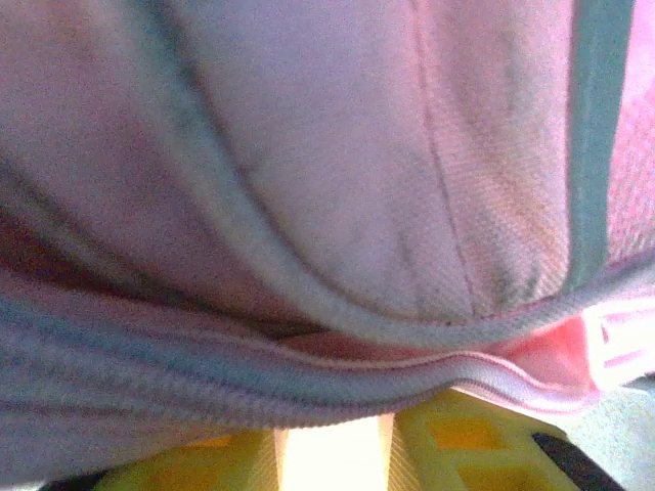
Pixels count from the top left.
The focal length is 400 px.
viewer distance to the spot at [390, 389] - 7 centimeters
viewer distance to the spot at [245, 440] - 6 centimeters
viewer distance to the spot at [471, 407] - 7 centimeters
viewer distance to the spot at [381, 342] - 7 centimeters
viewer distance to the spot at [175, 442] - 6 centimeters
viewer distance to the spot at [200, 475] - 6 centimeters
